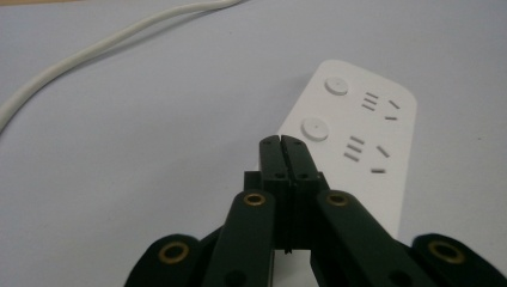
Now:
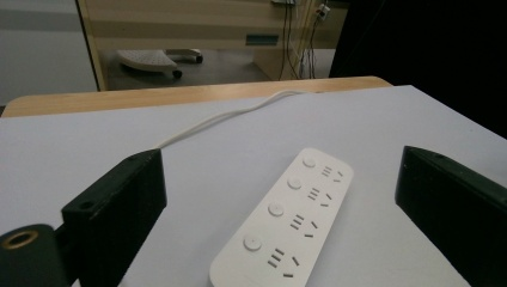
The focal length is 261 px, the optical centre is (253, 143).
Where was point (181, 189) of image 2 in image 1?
[96, 152]
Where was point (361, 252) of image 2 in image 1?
hidden
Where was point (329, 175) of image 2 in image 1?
[375, 108]
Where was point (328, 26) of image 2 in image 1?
out of view
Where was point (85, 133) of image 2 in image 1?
out of view
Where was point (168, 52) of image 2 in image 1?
out of view
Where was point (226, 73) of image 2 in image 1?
out of view
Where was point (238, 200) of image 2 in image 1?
[208, 165]
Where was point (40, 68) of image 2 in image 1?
out of view
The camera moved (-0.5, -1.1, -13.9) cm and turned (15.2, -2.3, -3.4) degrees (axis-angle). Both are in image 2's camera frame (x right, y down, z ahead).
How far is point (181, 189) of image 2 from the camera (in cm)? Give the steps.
Same point in image 1: (96, 152)
Lens distortion: small
Corrected for the turn = (96, 152) rotated by (-15.2, 2.3, 3.4) degrees = (102, 213)
Parallax in x = 102 − 181 = -79 px
Pixels from centre = 102 − 253 = -151 px
Depth = (focal length × move right − pixels from centre × move ahead) / parallax = (261 × (-0.5) − (-151) × (-13.9)) / (-79) = (-130.5 − 2098.9) / (-79) = -2229.4 / (-79) = 28.2 cm
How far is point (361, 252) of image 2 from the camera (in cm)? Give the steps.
Same point in image 1: hidden, so can't triangulate
Estimated depth ≈ 25.5 cm
